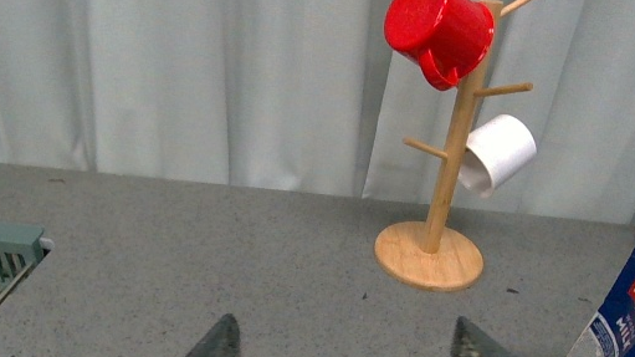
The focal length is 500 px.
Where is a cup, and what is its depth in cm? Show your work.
Pixel: (500, 147)
Opposite edges: (461, 181), (524, 126)
Apparent span = √((524 − 461)² + (181 − 126)²) = 84 px
Real span ≈ 8.8 cm
Distance from the camera = focal length × real span / apparent span = 500 × 8.8 / 84 = 52.4 cm
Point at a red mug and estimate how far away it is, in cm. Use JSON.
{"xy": [441, 29], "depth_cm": 40.4}
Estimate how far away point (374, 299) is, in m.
0.54
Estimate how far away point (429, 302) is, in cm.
54.2
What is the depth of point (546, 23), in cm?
57.1
